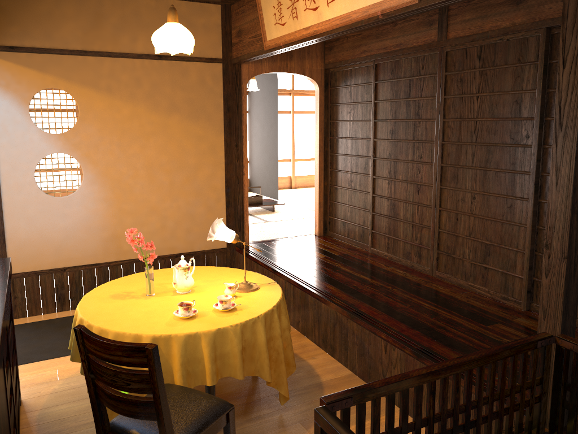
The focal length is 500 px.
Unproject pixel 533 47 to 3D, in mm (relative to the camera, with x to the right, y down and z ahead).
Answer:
(1703, -1082, 3490)

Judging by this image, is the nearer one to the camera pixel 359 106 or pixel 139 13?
pixel 139 13

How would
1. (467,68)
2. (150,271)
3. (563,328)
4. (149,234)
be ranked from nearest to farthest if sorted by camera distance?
(563,328), (150,271), (467,68), (149,234)

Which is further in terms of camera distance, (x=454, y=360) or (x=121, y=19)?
(x=121, y=19)

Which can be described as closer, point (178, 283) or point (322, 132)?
point (178, 283)

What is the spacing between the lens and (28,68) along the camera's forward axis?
14.7 feet

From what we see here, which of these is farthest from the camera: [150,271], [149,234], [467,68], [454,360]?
[149,234]

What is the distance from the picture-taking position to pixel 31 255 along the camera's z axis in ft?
15.5

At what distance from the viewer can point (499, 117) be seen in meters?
3.78

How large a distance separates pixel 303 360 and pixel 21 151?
313 cm

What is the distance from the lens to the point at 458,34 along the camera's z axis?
13.3 feet

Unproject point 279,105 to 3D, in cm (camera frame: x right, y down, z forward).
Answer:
(-28, -288, 1492)

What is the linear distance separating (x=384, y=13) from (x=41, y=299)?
13.2ft

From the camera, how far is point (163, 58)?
502cm

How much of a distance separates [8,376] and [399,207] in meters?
3.55

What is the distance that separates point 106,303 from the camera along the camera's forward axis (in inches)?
124

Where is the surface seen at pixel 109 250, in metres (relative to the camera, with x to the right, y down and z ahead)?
(-1.81, 0.48, 5.03)

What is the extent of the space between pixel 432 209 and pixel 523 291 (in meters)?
1.08

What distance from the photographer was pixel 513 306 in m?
3.77

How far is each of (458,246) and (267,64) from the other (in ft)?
9.33

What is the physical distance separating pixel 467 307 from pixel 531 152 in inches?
48.0

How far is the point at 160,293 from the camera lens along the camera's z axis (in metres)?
3.34

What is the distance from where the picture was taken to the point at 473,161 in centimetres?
403
